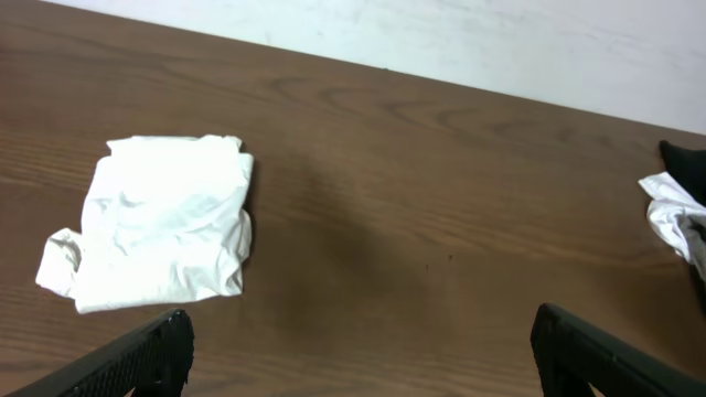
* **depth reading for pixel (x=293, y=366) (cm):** 36.6
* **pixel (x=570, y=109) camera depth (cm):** 71.1
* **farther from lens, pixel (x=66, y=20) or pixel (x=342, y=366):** pixel (x=66, y=20)
